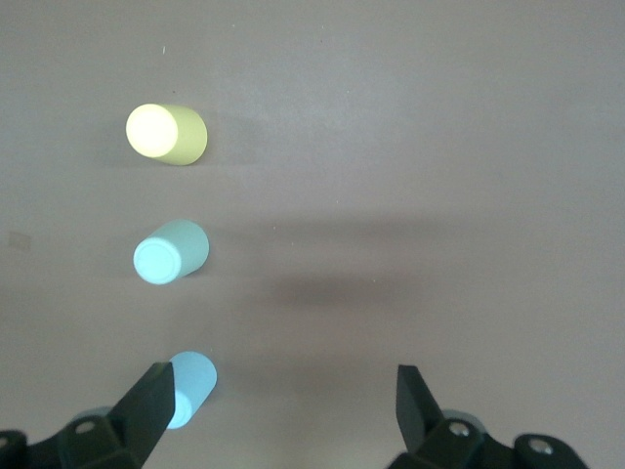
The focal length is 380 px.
Query: How far apart are the fingertips and the blue cup at (190, 386)?
Result: 38.1 cm
